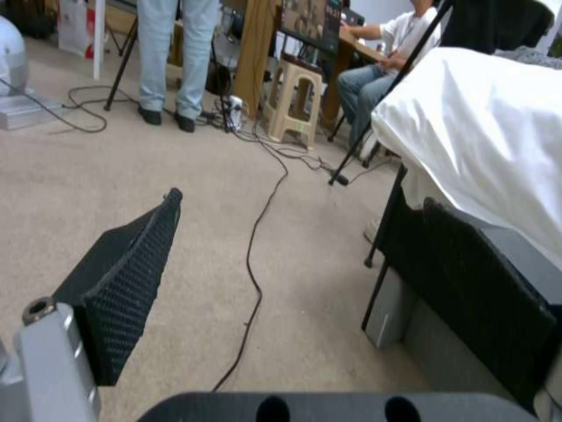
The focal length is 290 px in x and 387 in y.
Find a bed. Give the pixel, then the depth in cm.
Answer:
[480, 129], 44.6 cm

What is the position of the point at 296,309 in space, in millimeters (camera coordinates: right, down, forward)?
(38, 199, 779)

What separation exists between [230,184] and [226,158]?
262 mm

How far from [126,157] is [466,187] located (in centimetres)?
116.5

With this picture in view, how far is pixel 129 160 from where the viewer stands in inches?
44.90

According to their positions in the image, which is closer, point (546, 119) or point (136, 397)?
point (546, 119)

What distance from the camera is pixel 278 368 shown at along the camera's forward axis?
61.3 centimetres

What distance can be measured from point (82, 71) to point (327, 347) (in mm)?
2079

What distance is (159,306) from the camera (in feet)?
2.113

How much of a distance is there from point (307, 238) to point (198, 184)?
0.473 metres

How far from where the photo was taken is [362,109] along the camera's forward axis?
2.154m

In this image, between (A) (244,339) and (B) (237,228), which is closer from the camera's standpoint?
(A) (244,339)

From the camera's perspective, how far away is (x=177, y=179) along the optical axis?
114.7cm

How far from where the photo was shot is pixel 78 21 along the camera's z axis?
209.3cm

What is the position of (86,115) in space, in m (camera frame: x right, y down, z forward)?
(-0.935, -0.344, 1.352)

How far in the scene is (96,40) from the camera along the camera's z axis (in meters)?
1.785

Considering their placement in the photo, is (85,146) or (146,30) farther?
(146,30)

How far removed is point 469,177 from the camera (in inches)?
17.72
